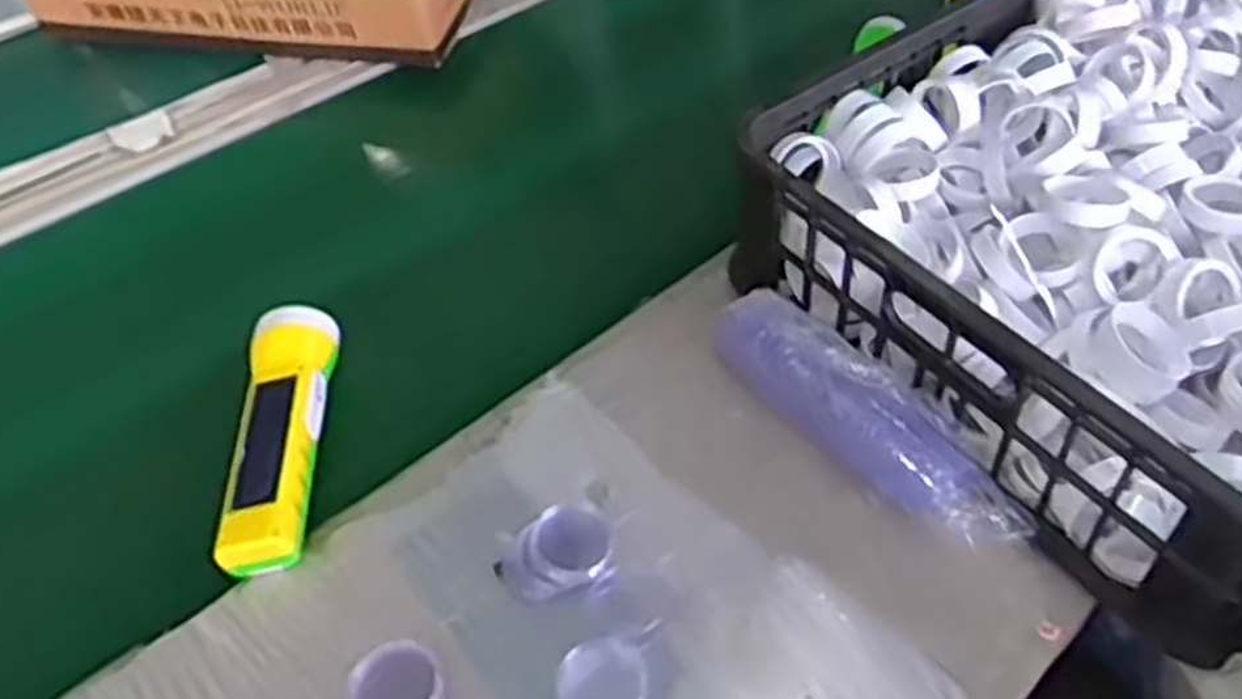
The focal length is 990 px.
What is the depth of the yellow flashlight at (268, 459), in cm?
60.3
